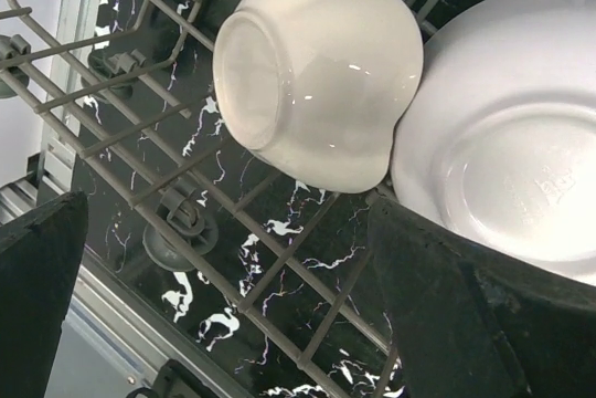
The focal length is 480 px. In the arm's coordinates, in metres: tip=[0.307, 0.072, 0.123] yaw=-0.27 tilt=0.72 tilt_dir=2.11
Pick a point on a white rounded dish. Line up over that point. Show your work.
White rounded dish: at (552, 161)
Spot straight below the gripper: (270, 172)
Gap right in the image ~ 0.082 m
Gap up in the image ~ 0.022 m
Image right, in the arm's axes = (cos(yaw), sin(yaw)) = (cos(-0.27), sin(-0.27)) = (0.964, -0.267)
Image up, in the arm's axes = (-sin(yaw), cos(yaw)) = (0.267, 0.964)
Move = gap right * image right + gap up * image up = 0.082 * (0.964, -0.267) + 0.022 * (0.267, 0.964) = (0.085, -0.001) m
Goal = tip + move = (0.307, 0.072) + (0.085, -0.001) = (0.392, 0.071) m
Length of the move = sqrt(0.085**2 + (-0.001)**2) = 0.085 m
Lined up to begin with (within 0.02 m)? 0.085 >= 0.02, so no
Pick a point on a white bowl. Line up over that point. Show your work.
White bowl: at (318, 56)
Spot straight below the gripper: (270, 172)
Gap right in the image ~ 0.015 m
Gap up in the image ~ 0.044 m
Image right, in the arm's axes = (cos(yaw), sin(yaw)) = (cos(-0.27), sin(-0.27)) = (0.964, -0.267)
Image up, in the arm's axes = (-sin(yaw), cos(yaw)) = (0.267, 0.964)
Move = gap right * image right + gap up * image up = 0.015 * (0.964, -0.267) + 0.044 * (0.267, 0.964) = (0.026, 0.038) m
Goal = tip + move = (0.307, 0.072) + (0.026, 0.038) = (0.333, 0.110) m
Length of the move = sqrt(0.026**2 + 0.038**2) = 0.046 m
Lined up to begin with (within 0.02 m)? 0.046 >= 0.02, so no
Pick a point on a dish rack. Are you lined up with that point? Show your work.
Dish rack: at (54, 104)
Spot straight below the gripper: (270, 172)
Gap right in the image ~ -0.101 m
Gap up in the image ~ 0.012 m
Image right, in the arm's axes = (cos(yaw), sin(yaw)) = (cos(-0.27), sin(-0.27)) = (0.964, -0.267)
Image up, in the arm's axes = (-sin(yaw), cos(yaw)) = (0.267, 0.964)
Move = gap right * image right + gap up * image up = -0.101 * (0.964, -0.267) + 0.012 * (0.267, 0.964) = (-0.094, 0.039) m
Goal = tip + move = (0.307, 0.072) + (-0.094, 0.039) = (0.213, 0.111) m
Length of the move = sqrt((-0.094)**2 + 0.039**2) = 0.102 m
Lined up (within 0.02 m)? 0.102 >= 0.02, so no
